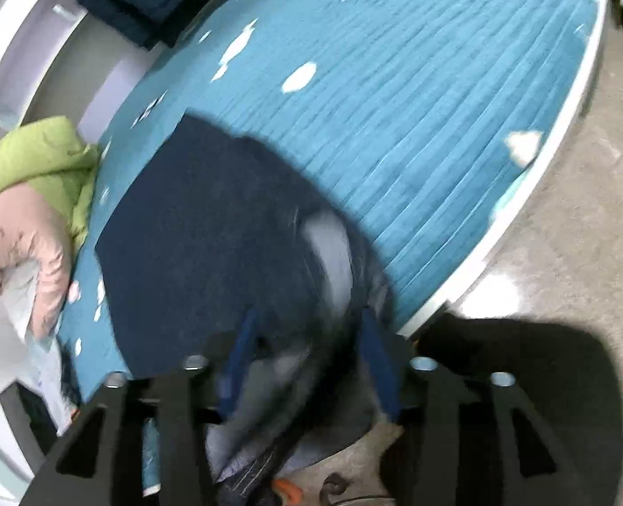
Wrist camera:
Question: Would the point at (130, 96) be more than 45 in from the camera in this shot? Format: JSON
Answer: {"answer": false}

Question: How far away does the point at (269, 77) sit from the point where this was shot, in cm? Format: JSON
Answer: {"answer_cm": 28.8}

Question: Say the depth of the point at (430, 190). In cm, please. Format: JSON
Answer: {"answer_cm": 16.2}

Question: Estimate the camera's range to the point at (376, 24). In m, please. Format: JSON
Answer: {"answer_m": 0.222}

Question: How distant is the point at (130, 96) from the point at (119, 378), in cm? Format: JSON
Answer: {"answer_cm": 109.2}

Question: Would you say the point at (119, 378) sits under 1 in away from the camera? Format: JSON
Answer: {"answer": false}

